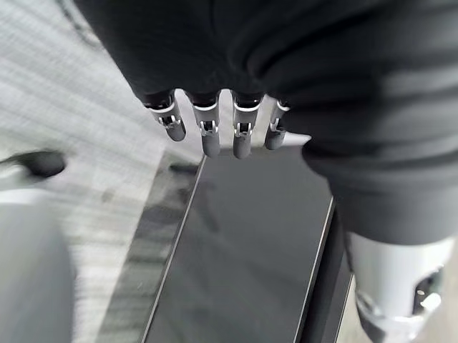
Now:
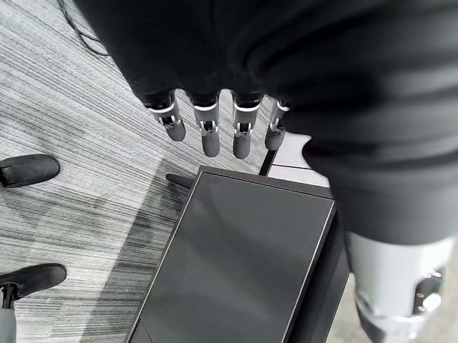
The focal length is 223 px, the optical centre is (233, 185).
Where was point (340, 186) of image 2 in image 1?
on the gripper
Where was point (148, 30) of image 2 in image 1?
on the gripper
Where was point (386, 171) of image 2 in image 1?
on the gripper
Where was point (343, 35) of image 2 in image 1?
on the gripper
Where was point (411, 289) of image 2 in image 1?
on the gripper
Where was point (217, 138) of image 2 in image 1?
on the gripper
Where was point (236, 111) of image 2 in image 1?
on the gripper
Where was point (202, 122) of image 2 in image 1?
on the gripper
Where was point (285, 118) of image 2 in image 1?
on the gripper
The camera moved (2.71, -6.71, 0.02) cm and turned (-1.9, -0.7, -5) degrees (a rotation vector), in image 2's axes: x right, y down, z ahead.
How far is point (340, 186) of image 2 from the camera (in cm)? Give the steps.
Match in image 1: it moves with the camera, so can't triangulate
Depth by eye ≈ 6.3 cm
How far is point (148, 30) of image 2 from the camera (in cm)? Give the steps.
Match in image 1: it moves with the camera, so can't triangulate
Depth by eye ≈ 5.9 cm
